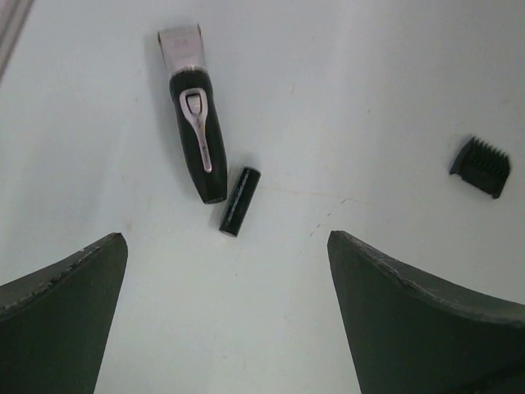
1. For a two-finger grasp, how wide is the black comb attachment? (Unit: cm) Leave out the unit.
5
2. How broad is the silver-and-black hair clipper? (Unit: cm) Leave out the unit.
3
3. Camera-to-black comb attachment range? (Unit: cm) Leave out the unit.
34
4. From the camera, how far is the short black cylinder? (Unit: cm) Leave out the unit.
33
